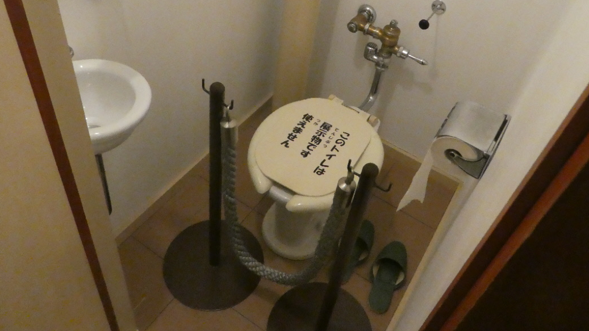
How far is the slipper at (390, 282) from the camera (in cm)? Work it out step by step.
Edge pixels: (391, 242), (384, 313)
Physical span across the view ≈ 21.6 cm
Span in pixels = sqrt((391 - 384)^2 + (313 - 242)^2) = 71 px
Focal length ≈ 470 px
Depth = focal length * physical span / span in pixels = 470 * 21.6 / 71 = 143.0 cm
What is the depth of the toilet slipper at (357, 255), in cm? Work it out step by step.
Edge pixels: (366, 219), (344, 283)
Physical span across the view ≈ 21.1 cm
Span in pixels = sqrt((366 - 344)^2 + (283 - 219)^2) = 68 px
Depth = focal length * physical span / span in pixels = 470 * 21.1 / 68 = 145.8 cm
